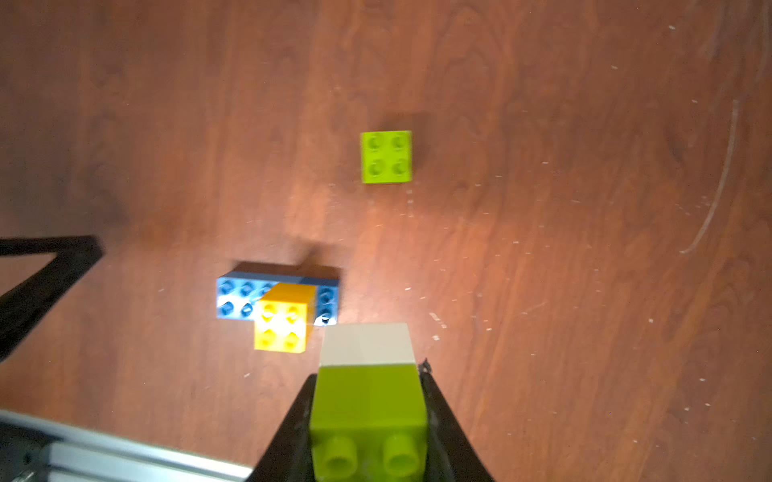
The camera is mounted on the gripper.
the yellow brick at (285, 317) depth (from camera) (m) = 0.175
the lime green brick at (387, 148) depth (from camera) (m) = 0.178
the lime green brick at (387, 148) physical width (m) = 0.033
